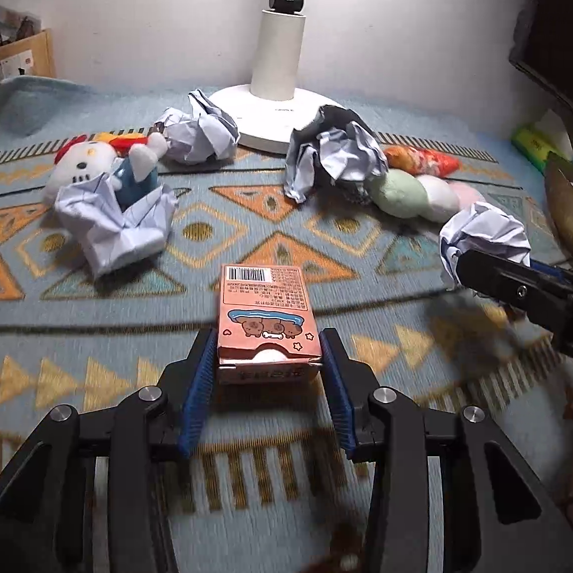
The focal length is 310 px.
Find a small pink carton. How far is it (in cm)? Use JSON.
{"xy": [262, 309], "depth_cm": 12.5}
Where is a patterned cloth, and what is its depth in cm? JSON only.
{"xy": [20, 374], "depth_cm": 10.8}
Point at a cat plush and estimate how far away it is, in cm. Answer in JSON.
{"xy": [85, 169], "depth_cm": 16.0}
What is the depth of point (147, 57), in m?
0.290
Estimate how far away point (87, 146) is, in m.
0.169
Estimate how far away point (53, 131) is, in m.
0.257
